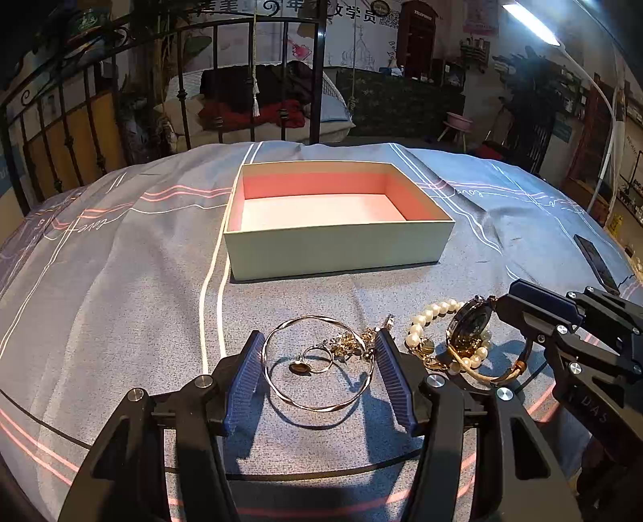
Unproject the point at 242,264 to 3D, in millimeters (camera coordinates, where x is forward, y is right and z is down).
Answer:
(187, -61, -5)

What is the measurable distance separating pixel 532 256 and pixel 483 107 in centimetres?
322.7

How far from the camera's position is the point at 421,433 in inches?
2.41

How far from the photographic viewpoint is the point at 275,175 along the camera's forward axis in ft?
0.94

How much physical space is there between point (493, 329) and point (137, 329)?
0.933ft

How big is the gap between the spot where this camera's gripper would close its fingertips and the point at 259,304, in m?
0.07

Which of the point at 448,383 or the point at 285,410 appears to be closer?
the point at 448,383

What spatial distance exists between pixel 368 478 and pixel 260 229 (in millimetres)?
170

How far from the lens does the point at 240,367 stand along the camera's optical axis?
82mm

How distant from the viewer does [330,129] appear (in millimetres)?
1264

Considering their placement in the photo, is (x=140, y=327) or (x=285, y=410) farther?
(x=140, y=327)

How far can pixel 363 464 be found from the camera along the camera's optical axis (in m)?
0.10

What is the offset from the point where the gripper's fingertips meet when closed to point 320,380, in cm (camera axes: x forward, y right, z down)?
(0.9, 0.0, 3.1)

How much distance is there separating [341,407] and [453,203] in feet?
1.10

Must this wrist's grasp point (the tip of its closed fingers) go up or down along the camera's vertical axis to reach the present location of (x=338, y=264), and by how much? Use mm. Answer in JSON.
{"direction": "up", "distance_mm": 40}

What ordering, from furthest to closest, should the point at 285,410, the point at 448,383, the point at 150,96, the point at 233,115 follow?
the point at 150,96 → the point at 233,115 → the point at 285,410 → the point at 448,383

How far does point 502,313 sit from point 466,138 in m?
3.30

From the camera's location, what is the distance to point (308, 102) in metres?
1.27

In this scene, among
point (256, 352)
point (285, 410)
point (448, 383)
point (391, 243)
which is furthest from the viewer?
point (391, 243)

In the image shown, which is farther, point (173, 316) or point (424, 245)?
point (424, 245)

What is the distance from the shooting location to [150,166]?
37.3 centimetres

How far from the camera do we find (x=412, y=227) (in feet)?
0.64

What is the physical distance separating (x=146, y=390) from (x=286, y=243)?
14.6 centimetres

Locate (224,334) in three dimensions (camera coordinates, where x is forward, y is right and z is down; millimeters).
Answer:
(156, -66, 43)

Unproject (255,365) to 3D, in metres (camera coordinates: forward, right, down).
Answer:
(0.097, -0.028, 0.040)

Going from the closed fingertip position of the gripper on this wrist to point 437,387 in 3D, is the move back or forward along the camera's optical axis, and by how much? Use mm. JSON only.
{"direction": "back", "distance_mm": 60}

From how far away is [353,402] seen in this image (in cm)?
12.8
